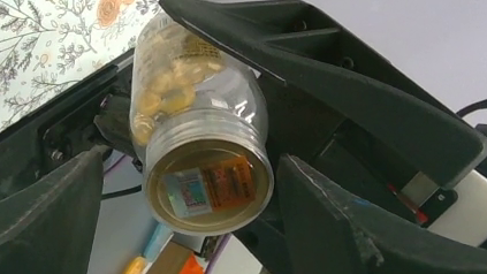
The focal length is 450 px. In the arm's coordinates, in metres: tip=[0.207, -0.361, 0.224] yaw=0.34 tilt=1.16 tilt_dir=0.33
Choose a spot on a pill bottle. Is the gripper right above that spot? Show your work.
Pill bottle: pixel (198, 106)
Spot straight below the gripper: (189, 164)
Error right in the picture ≈ 0.010 m
Error up in the picture ≈ 0.018 m
Picture right, in the arm's axes = (cos(yaw), sin(yaw)) = (cos(0.34), sin(0.34)) = (0.943, 0.333)
Picture up, in the arm's axes = (-sin(yaw), cos(yaw)) = (-0.333, 0.943)
Move = error right · picture right + error up · picture up = 0.010 · (0.943, 0.333) + 0.018 · (-0.333, 0.943) = (0.003, 0.020) m
Target = tip + move = (0.207, -0.361) + (0.003, 0.020) = (0.210, -0.341) m
Length of the move = √(0.003² + 0.020²) = 0.02022 m
Lined up (within 0.02 m)? 0.02022 ≥ 0.02, so no
